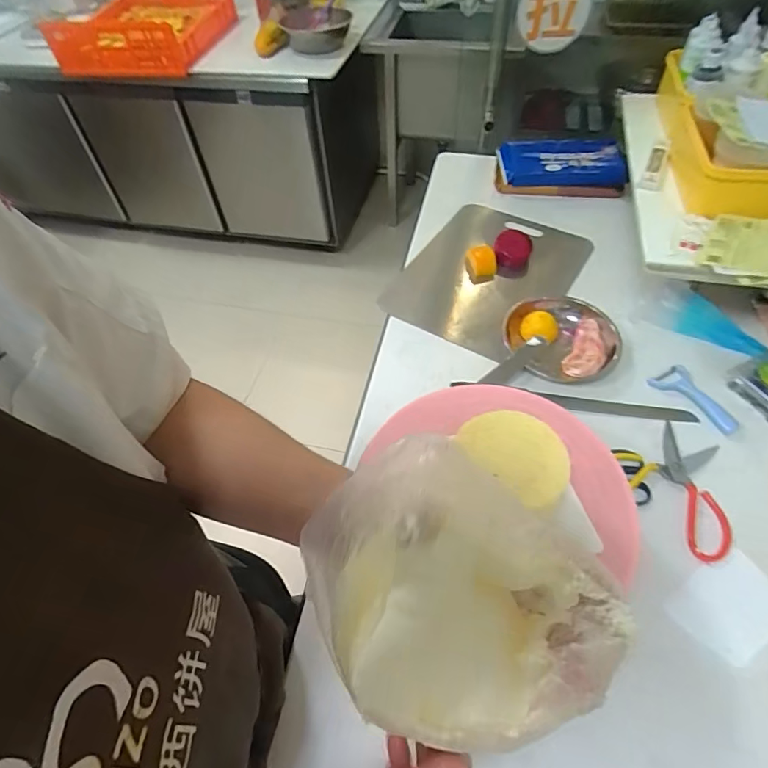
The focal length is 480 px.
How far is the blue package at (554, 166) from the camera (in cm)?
111.5
